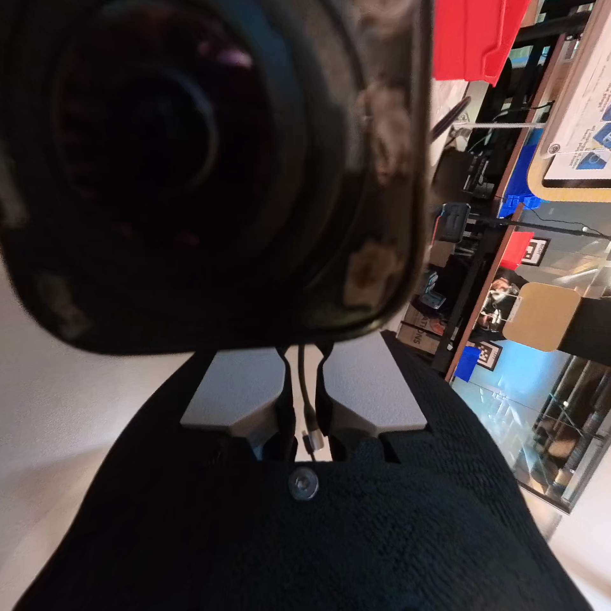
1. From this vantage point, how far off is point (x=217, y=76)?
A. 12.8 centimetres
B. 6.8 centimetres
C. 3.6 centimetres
C
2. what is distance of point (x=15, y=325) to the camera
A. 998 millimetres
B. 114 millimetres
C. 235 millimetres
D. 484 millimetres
B
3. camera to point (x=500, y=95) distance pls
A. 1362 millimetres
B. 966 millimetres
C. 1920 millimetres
C
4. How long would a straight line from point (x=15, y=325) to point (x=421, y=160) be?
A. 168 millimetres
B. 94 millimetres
A
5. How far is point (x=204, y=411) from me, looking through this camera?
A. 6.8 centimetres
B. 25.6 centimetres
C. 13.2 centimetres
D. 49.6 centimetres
A
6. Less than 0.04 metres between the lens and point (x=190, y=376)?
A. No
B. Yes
A
